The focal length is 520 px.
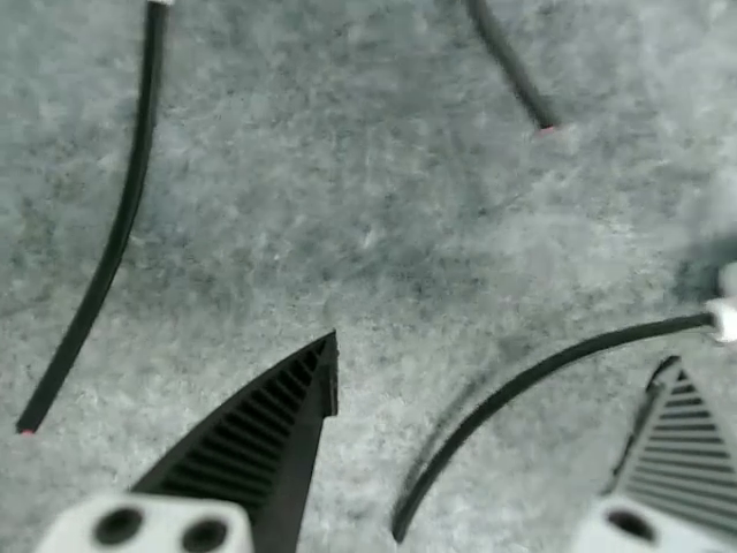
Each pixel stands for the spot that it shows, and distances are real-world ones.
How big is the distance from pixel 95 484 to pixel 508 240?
15.8cm

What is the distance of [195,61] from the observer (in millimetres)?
152

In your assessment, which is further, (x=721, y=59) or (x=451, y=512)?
(x=451, y=512)

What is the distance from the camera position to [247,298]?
16.1 centimetres

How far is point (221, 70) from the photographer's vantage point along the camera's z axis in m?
0.152

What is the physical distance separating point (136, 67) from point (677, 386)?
16.1cm

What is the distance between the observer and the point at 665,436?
93mm

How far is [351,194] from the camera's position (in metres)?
0.153

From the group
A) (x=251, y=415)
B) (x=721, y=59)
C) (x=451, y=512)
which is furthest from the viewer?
(x=451, y=512)

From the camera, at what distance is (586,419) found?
162 mm

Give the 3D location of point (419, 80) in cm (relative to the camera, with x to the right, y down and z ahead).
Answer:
(1.5, -5.6, 14.8)

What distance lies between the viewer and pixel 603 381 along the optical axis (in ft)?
0.522

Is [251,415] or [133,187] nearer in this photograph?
[251,415]

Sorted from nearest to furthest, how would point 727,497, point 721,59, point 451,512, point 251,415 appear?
point 727,497 → point 251,415 → point 721,59 → point 451,512

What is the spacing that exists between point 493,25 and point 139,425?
0.163m

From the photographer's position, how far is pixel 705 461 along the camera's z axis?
0.285ft

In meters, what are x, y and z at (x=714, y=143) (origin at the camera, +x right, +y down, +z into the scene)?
(0.096, -0.037, 0.144)

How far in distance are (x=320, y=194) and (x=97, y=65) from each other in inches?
3.00

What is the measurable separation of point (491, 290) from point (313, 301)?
0.176ft

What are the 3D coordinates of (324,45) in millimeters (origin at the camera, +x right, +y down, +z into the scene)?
(-12, -66, 149)

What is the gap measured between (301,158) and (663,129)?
0.336 feet

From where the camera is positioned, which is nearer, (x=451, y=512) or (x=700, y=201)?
(x=700, y=201)

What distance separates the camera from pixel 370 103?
0.150m
